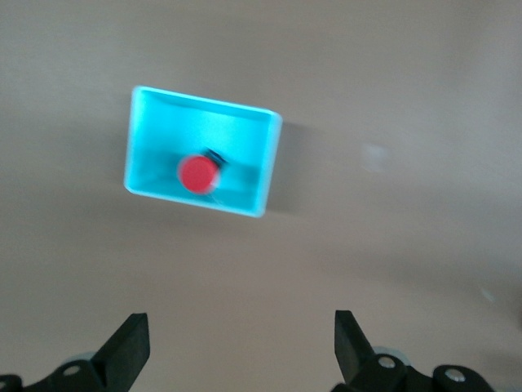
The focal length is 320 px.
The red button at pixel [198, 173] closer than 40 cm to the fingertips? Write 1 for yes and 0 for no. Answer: 1
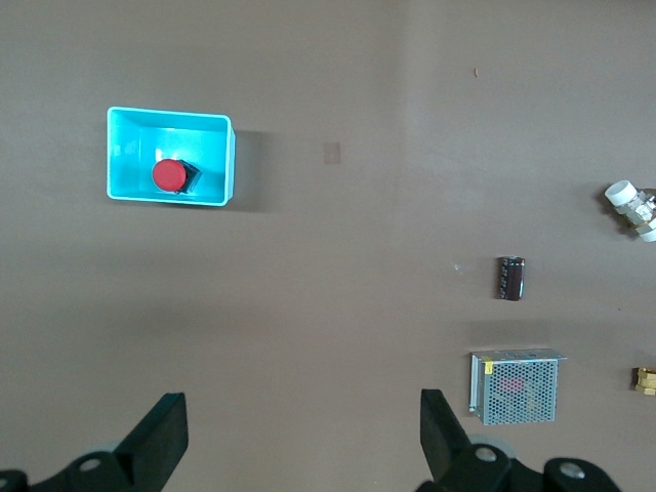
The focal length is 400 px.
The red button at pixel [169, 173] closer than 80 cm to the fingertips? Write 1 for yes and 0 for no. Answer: 1
